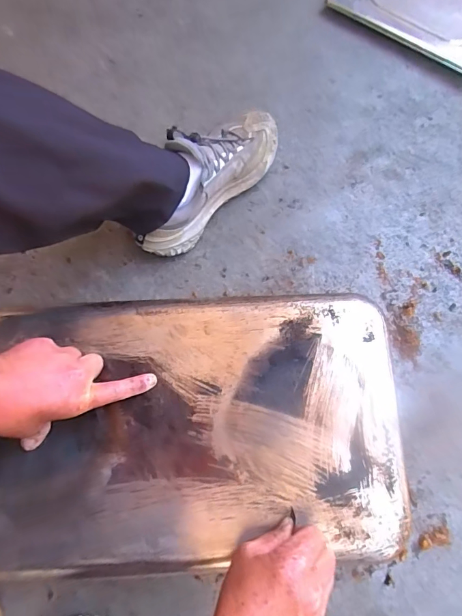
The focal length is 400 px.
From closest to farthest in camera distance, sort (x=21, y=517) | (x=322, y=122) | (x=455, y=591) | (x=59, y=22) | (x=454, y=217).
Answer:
(x=21, y=517) → (x=455, y=591) → (x=454, y=217) → (x=322, y=122) → (x=59, y=22)

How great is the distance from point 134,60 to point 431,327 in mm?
869

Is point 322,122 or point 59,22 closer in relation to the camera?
point 322,122

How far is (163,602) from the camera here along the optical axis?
1.835 feet

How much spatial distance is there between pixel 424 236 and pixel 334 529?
1.524ft

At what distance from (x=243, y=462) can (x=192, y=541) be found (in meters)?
0.09

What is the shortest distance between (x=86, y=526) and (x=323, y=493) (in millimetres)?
244

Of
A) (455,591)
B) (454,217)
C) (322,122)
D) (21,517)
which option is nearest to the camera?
(21,517)

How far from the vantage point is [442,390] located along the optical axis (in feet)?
1.93

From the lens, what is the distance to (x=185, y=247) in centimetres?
66.3

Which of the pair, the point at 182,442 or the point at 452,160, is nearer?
the point at 182,442

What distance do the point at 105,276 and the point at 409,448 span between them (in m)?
0.55

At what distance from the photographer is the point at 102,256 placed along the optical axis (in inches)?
27.97

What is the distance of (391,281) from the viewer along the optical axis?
0.62 m

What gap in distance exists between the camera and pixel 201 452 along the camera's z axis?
44.6cm

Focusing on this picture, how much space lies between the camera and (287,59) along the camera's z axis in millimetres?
781

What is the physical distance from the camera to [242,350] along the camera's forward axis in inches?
18.21

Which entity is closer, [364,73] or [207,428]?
[207,428]

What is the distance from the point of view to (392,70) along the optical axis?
2.343 feet

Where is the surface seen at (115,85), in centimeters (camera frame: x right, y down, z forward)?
(-25.2, -49.5, 89.9)

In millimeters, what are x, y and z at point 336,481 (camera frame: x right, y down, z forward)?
(112, 180, 419)

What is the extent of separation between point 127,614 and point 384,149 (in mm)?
806

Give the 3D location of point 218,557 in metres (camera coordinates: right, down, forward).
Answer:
(-0.010, 0.251, 0.421)
